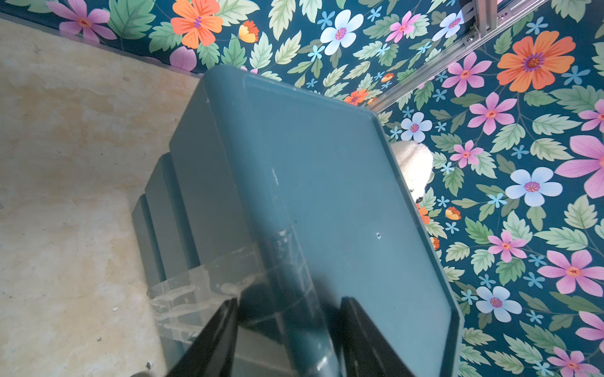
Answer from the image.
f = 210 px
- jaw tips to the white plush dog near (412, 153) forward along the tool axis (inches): 13.3
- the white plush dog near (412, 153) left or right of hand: right
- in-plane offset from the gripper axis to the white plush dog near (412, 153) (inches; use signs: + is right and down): 9.3, 1.5
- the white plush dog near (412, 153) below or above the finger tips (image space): above
